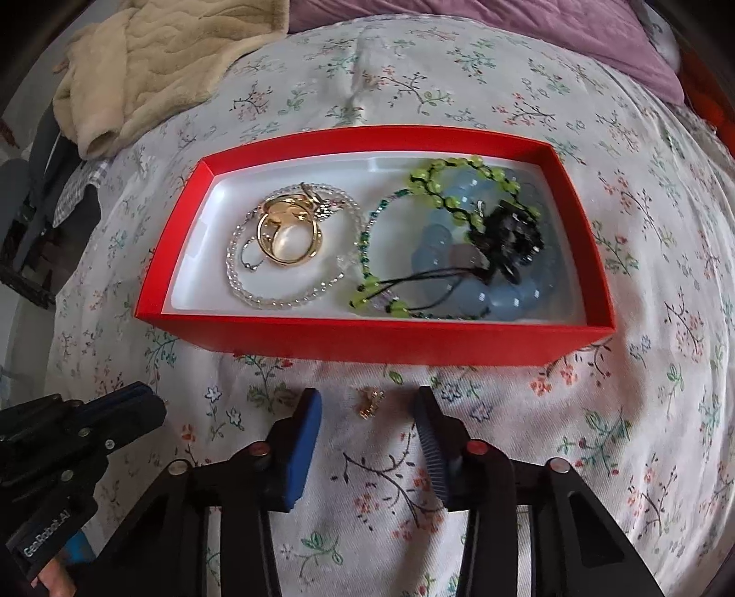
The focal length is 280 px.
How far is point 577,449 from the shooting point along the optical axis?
0.319 ft

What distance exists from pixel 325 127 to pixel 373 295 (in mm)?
170

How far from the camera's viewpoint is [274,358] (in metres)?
0.133

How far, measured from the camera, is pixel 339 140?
111mm

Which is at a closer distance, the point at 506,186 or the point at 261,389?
the point at 506,186

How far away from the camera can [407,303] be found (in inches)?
3.61

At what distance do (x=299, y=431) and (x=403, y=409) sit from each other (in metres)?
0.050

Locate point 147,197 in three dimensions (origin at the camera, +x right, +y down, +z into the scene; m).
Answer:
(-0.263, -0.149, 0.236)

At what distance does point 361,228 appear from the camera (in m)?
0.109

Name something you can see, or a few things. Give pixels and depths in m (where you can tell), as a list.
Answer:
- small gold earring (371, 401): 0.121 m
- gold ring (288, 239)
- pale blue bead bracelet (505, 293)
- floral bedspread (620, 459)
- purple pillow (528, 23)
- red box (367, 342): 0.092 m

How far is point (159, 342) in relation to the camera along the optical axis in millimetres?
145

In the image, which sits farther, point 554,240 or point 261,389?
point 261,389

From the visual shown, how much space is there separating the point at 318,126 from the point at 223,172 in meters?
0.102

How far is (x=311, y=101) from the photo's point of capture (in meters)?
0.203

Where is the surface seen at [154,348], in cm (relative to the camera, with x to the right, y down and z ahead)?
(-14.0, 1.6, 14.5)

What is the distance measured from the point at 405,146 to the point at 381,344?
9.1 cm

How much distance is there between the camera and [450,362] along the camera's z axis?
113mm

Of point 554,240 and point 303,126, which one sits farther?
point 303,126
